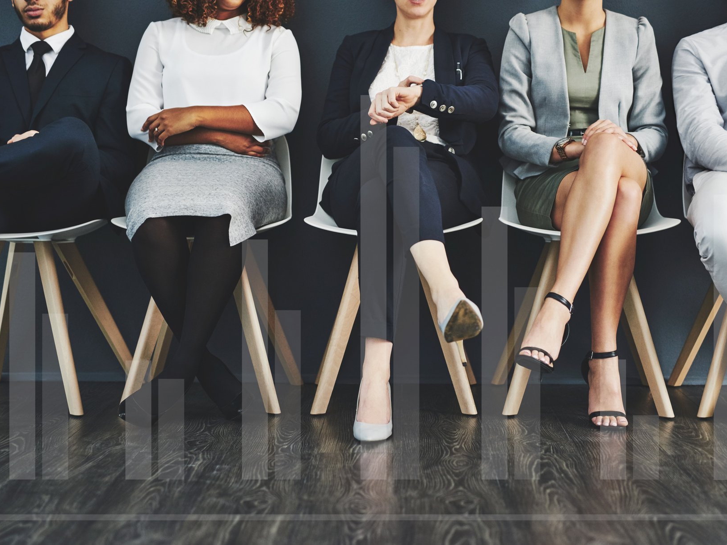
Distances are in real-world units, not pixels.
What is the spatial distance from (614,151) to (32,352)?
77.8 inches

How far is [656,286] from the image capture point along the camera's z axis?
86.1 inches

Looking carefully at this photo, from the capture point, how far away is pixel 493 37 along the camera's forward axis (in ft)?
7.37

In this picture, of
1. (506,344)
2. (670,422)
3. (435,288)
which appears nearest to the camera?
(435,288)

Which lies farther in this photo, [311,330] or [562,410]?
[311,330]

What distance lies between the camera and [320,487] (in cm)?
122

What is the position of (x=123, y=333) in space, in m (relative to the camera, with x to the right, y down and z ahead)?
(-0.84, 0.22, 2.32)

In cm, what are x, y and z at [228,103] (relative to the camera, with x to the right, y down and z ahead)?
(-42, -52, 202)

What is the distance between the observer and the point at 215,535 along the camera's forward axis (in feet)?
3.40

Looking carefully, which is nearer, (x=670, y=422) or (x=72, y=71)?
(x=670, y=422)

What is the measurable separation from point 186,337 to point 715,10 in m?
2.04

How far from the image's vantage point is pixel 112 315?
233 cm

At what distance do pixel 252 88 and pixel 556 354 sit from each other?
122cm

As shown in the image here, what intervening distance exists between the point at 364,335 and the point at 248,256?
1.71 ft

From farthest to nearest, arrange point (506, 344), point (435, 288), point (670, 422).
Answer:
point (506, 344) → point (670, 422) → point (435, 288)

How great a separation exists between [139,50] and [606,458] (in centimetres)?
178

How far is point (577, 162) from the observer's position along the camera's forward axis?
1.82 meters

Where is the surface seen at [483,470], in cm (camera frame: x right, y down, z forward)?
(24, 40, 130)

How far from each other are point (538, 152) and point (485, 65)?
0.36m

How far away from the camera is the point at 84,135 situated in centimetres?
178

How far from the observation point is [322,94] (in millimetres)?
2288

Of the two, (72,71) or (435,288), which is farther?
(72,71)

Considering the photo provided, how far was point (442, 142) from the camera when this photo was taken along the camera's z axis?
1936mm
